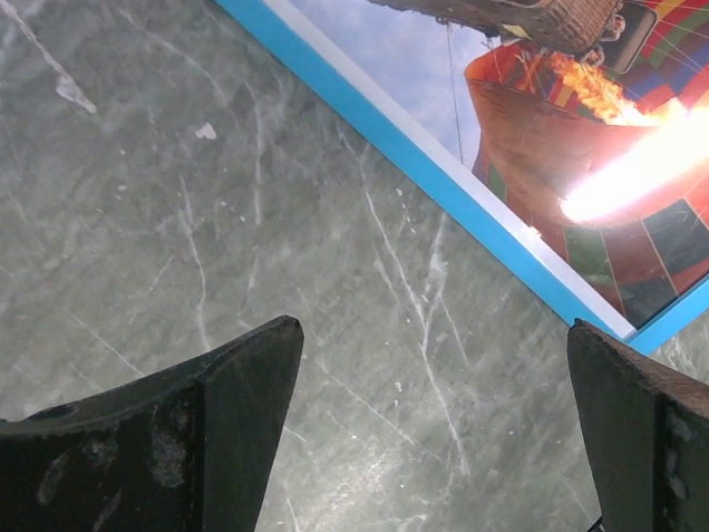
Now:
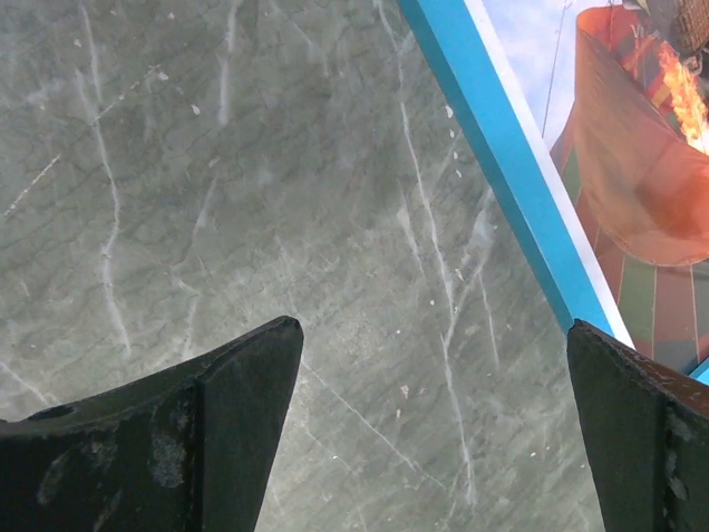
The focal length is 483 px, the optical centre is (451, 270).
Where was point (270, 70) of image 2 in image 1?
[282, 188]
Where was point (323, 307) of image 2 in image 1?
[333, 330]
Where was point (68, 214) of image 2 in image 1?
[178, 289]
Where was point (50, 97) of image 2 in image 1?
[167, 225]
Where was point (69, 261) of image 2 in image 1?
[180, 316]
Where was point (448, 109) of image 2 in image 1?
[398, 190]
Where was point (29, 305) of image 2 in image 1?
[161, 344]
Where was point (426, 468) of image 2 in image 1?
[424, 445]
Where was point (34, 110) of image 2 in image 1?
[159, 234]
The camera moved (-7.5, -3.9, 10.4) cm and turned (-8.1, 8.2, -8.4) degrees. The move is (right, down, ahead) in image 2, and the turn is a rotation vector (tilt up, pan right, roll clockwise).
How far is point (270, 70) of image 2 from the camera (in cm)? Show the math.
In image 1: (282, 188)
Lens distortion: small
Corrected for the turn = (282, 188) rotated by (8.1, -8.2, 8.4) degrees = (212, 76)
Shift in x = 212 - 270 = -58 px
Pixels from centre = 212 - 451 = -239 px
Depth = (focal length * move right - pixels from centre * move ahead) / shift = (483 * (-7.5) - (-239) * 10.4) / (-58) = (-3622.5 - (-2485.6)) / (-58) = -1136.9 / (-58) = 19.6 cm
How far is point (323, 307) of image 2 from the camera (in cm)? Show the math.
In image 1: (333, 330)
Lens distortion: small
Corrected for the turn = (333, 330) rotated by (8.1, -8.2, 8.4) degrees = (255, 239)
Shift in x = 255 - 323 = -68 px
Pixels from centre = 255 - 451 = -196 px
Depth = (focal length * move right - pixels from centre * move ahead) / shift = (483 * (-7.5) - (-196) * 10.4) / (-68) = (-3622.5 - (-2038.4)) / (-68) = -1584.1 / (-68) = 23.3 cm
